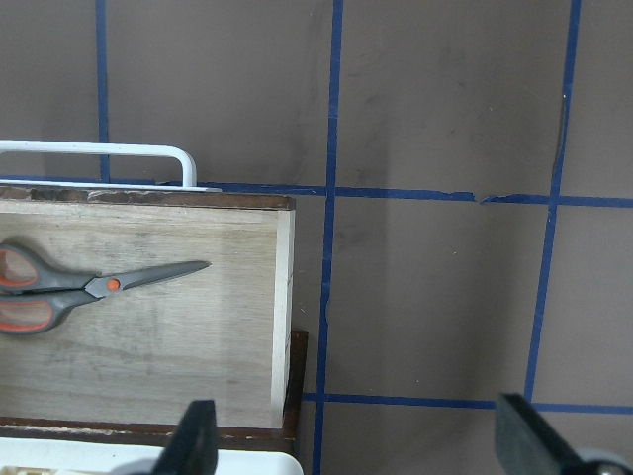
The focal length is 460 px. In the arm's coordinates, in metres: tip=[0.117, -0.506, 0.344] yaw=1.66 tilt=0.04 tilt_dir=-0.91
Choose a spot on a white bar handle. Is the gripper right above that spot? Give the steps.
White bar handle: at (7, 145)
Going straight down, the gripper lands at: (341, 254)
Error right in the image ≈ -0.253 m
Error up in the image ≈ 0.111 m
Image right, in the arm's axes = (cos(yaw), sin(yaw)) = (cos(1.66), sin(1.66)) = (-0.089, 0.996)
Image up, in the arm's axes = (-sin(yaw), cos(yaw)) = (-0.996, -0.089)
Move = error right · image right + error up · image up = -0.253 · (-0.089, 0.996) + 0.111 · (-0.996, -0.089) = (-0.088, -0.262) m
Goal = tip + move = (0.117, -0.506) + (-0.088, -0.262) = (0.029, -0.768) m
Length of the move = √((-0.088)² + (-0.262)²) = 0.276 m
Lined up (within 0.02 m)? 0.276 ≥ 0.02, so no
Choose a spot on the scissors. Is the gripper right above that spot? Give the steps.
Scissors: at (45, 292)
Going straight down, the gripper lands at: (341, 254)
Error right in the image ≈ -0.245 m
Error up in the image ≈ -0.006 m
Image right, in the arm's axes = (cos(yaw), sin(yaw)) = (cos(1.66), sin(1.66)) = (-0.089, 0.996)
Image up, in the arm's axes = (-sin(yaw), cos(yaw)) = (-0.996, -0.089)
Move = error right · image right + error up · image up = -0.245 · (-0.089, 0.996) + (-0.006) · (-0.996, -0.089) = (0.028, -0.243) m
Goal = tip + move = (0.117, -0.506) + (0.028, -0.243) = (0.145, -0.749) m
Length of the move = √(0.028² + (-0.243)²) = 0.245 m
Lined up (within 0.02 m)? 0.245 ≥ 0.02, so no
